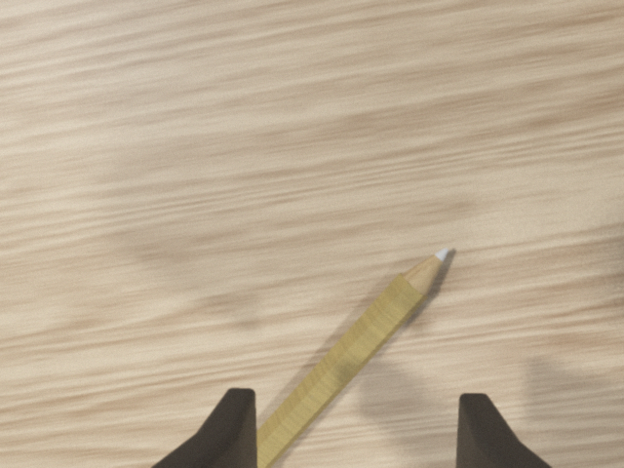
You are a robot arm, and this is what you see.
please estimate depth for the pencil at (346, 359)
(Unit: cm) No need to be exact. 15cm
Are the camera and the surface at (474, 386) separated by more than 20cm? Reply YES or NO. NO
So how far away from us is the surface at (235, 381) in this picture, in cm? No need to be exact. 17cm
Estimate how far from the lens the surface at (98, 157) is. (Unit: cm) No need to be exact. 16cm
